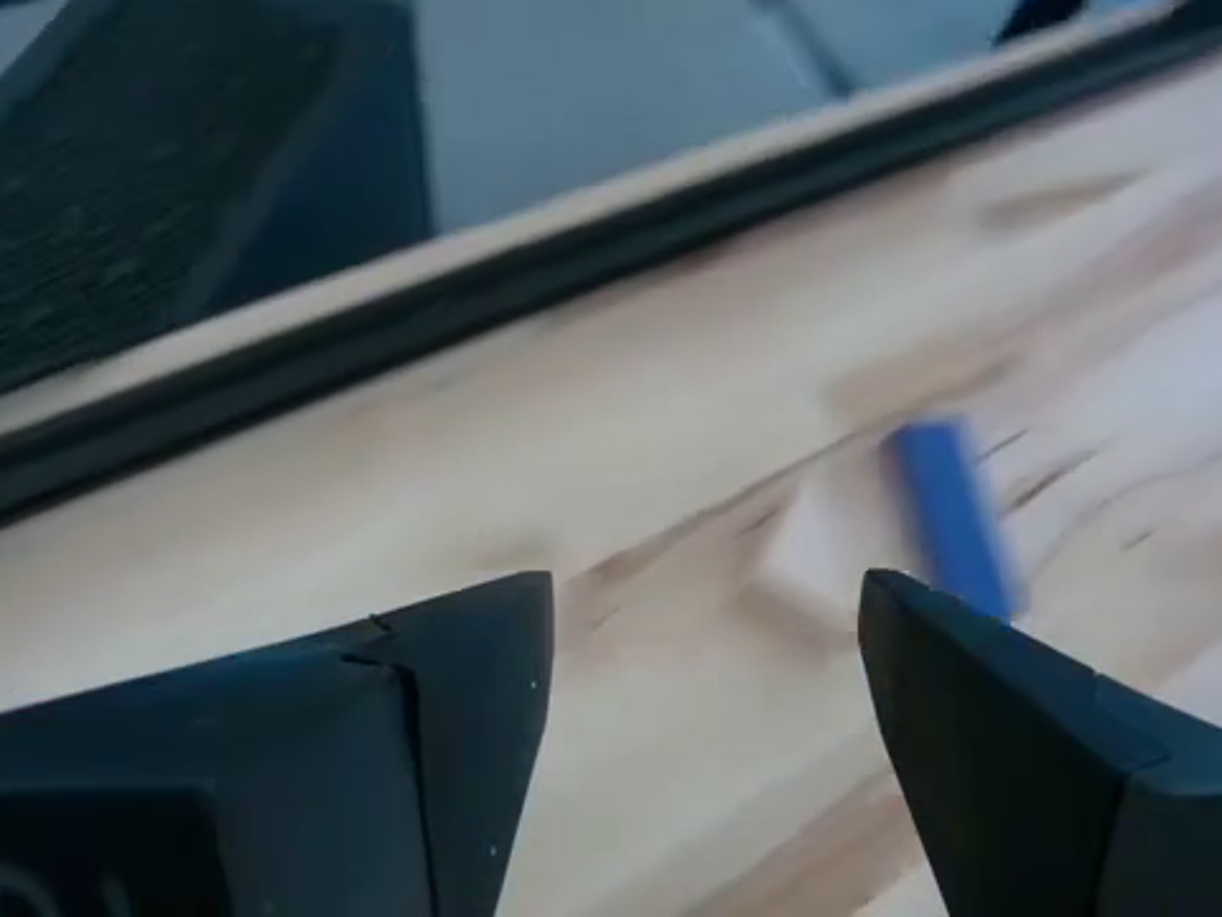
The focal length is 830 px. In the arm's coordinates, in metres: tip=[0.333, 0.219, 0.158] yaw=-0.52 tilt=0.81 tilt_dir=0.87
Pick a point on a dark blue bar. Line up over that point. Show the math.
Dark blue bar: at (955, 520)
Going straight down, the gripper lands at: (568, 755)
Error right in the image ≈ 0.132 m
Error up in the image ≈ 0.079 m
Image right, in the arm's axes = (cos(yaw), sin(yaw)) = (cos(-0.52), sin(-0.52)) = (0.868, -0.497)
Image up, in the arm's axes = (-sin(yaw), cos(yaw)) = (0.497, 0.868)
Move = error right · image right + error up · image up = 0.132 · (0.868, -0.497) + 0.079 · (0.497, 0.868) = (0.154, 0.003) m
Target = tip + move = (0.333, 0.219) + (0.154, 0.003) = (0.487, 0.222) m
Length of the move = √(0.154² + 0.003²) = 0.154 m
Lined up already (within 0.02 m)? 0.154 ≥ 0.02, so no
